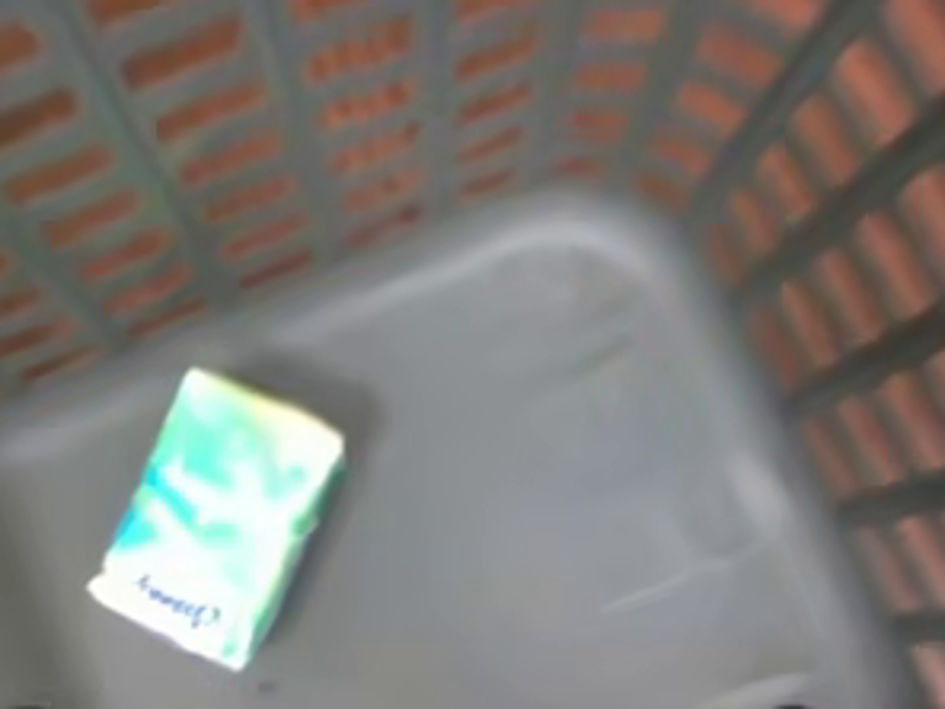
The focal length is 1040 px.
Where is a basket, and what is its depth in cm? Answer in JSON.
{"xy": [869, 212], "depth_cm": 23.8}
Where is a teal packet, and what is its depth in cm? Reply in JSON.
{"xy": [218, 515], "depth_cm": 30.6}
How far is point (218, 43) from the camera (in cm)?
20.9
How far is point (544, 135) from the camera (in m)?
0.298
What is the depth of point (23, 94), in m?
0.200
